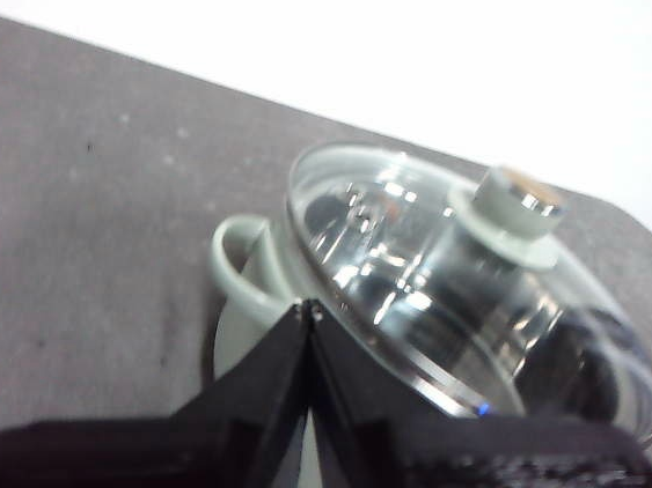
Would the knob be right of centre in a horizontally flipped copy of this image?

no

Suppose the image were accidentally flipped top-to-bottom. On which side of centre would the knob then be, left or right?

right

